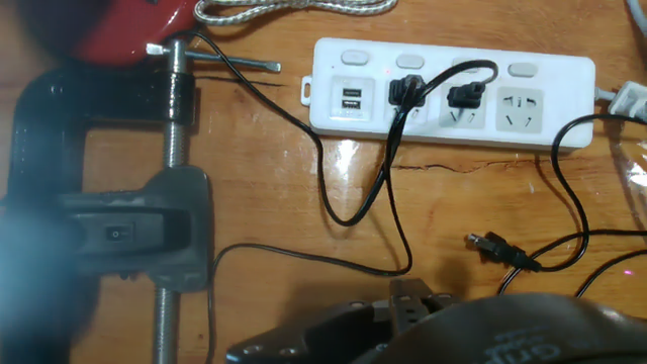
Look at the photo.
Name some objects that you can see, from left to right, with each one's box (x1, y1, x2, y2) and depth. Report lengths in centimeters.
- black metal clamp: [0, 40, 213, 363]; 33.0 cm
- red round object: [19, 0, 197, 67]; 35.1 cm
- black power cord: [173, 30, 498, 364]; 31.5 cm
- white power strip: [301, 38, 595, 149]; 34.4 cm

